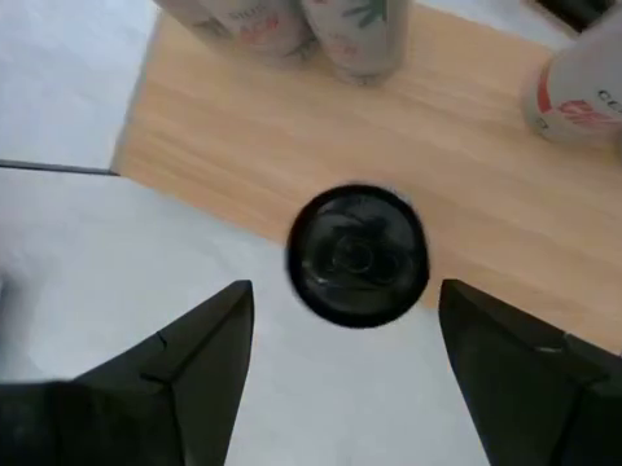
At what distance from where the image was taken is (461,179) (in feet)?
0.963

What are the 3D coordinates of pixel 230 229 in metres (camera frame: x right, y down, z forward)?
(-0.072, -0.003, 0.376)

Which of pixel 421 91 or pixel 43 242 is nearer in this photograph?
pixel 421 91

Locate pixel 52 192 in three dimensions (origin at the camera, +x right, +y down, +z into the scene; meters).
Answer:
(-0.251, -0.040, 0.406)

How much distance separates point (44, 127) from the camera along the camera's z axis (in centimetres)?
40.1

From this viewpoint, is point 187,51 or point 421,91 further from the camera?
point 187,51

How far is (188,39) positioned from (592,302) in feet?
1.143

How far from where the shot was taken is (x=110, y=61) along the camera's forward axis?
0.382 meters

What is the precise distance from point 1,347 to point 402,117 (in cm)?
45.7

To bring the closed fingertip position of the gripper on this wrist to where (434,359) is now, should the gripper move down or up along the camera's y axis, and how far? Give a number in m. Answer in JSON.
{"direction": "down", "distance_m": 0.087}

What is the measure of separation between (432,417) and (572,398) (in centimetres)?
33.0

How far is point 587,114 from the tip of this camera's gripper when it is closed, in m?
0.183

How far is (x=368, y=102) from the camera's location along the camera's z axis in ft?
0.984

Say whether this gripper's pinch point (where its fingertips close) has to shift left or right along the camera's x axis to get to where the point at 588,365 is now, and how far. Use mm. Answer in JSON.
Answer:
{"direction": "right", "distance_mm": 31}

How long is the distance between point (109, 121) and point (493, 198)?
1.103 ft

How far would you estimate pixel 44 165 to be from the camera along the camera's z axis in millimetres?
405

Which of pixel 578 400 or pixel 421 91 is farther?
pixel 421 91

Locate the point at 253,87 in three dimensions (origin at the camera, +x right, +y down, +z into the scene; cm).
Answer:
(-4.3, -10.9, 31.5)

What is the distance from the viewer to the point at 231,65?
316mm

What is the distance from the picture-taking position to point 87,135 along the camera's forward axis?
393mm

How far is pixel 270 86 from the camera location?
1.024 ft

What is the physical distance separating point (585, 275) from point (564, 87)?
13.6 cm

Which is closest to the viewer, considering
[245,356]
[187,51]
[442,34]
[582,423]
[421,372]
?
[582,423]

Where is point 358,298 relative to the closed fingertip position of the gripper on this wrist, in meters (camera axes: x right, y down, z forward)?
(0.007, 0.005, 0.044)

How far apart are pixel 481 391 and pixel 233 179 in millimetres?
265

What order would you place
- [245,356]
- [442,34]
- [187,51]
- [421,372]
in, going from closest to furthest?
1. [245,356]
2. [442,34]
3. [187,51]
4. [421,372]

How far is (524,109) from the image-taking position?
0.916 feet
